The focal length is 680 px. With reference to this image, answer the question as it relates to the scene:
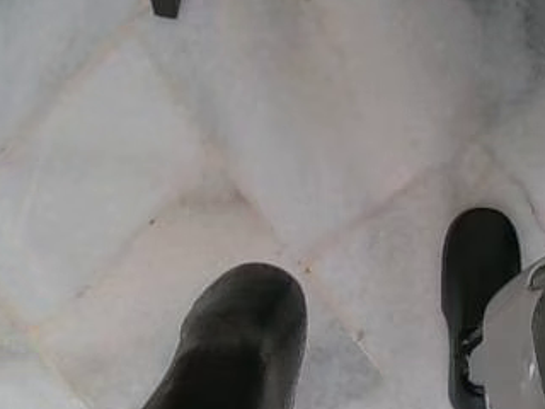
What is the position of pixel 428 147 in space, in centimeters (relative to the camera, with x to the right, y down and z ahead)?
(14.1, -5.1, 61.4)

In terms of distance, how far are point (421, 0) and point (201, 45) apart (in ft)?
0.664

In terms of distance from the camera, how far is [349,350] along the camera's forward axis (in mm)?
623

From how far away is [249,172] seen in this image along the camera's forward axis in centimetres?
64.2

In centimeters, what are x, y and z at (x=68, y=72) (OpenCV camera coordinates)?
(-18.4, -11.9, 67.3)

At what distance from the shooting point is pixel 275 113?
0.639m

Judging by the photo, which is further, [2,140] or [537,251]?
[2,140]

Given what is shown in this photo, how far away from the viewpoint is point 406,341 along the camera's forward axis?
61.3 centimetres

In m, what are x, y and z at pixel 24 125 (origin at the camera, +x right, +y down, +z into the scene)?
(-0.227, -0.071, 0.681)

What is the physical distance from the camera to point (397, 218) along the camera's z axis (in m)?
0.618

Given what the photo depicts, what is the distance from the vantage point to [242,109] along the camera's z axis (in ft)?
2.113

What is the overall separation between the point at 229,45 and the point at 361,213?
194 millimetres

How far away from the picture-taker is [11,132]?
68.3cm

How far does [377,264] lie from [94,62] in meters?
0.320

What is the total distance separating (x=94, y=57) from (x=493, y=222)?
394 mm

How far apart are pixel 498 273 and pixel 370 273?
0.116 metres

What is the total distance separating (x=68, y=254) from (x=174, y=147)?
0.143m

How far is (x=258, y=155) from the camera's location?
64.1 centimetres

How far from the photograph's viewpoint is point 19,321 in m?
0.680
